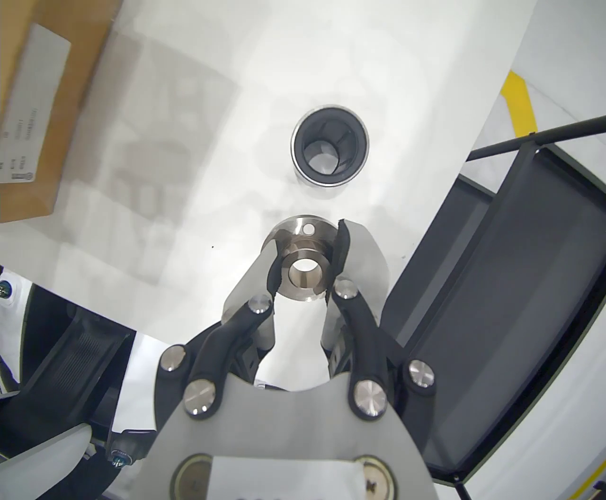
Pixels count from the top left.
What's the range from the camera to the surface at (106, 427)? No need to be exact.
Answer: Looks like 28 inches.
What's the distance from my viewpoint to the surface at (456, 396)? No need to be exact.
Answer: It's about 20 inches away.
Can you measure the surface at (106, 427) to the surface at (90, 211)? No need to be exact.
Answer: I'd say 37 inches.
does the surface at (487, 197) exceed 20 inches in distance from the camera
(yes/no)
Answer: Yes.
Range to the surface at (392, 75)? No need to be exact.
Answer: The depth is 8 inches.
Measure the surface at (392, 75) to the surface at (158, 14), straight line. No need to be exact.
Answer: Looks like 9 inches.
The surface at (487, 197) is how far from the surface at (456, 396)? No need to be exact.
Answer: That's roughly 27 inches.
